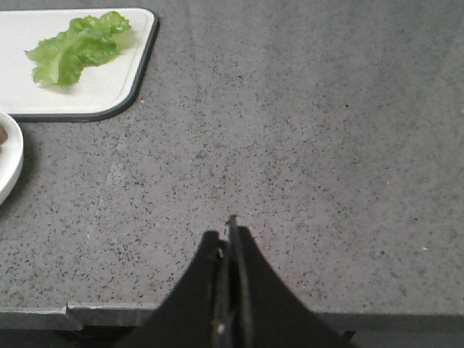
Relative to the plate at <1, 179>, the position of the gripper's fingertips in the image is lower.
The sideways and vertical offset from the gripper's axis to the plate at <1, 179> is 20.2 centimetres to the left and 7.1 centimetres down.
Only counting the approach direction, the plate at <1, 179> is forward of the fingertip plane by 21.6 centimetres.
